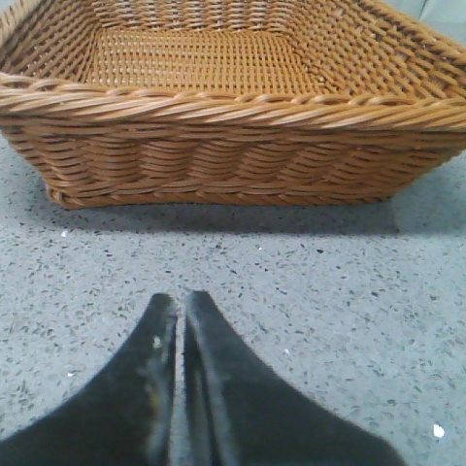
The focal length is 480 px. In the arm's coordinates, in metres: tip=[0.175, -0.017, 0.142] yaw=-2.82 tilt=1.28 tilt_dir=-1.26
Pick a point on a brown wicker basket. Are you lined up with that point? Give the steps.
Brown wicker basket: at (217, 146)
Going straight down, the gripper lands at: (165, 435)
Error right in the picture ≈ 0.016 m
Error up in the picture ≈ 0.095 m
Picture right, in the arm's axes = (cos(yaw), sin(yaw)) = (cos(-2.82), sin(-2.82)) = (-0.949, -0.316)
Picture up, in the arm's axes = (-sin(yaw), cos(yaw)) = (0.316, -0.949)
Move = error right × picture right + error up × picture up = 0.016 × (-0.949, -0.316) + 0.095 × (0.316, -0.949) = (0.015, -0.095) m
New position = tip + move = (0.175, -0.017) + (0.015, -0.095) = (0.190, -0.112) m
Distance to move = √(0.015² + (-0.095)²) = 0.096 m
Lined up (within 0.02 m)? 0.096 ≥ 0.02, so no
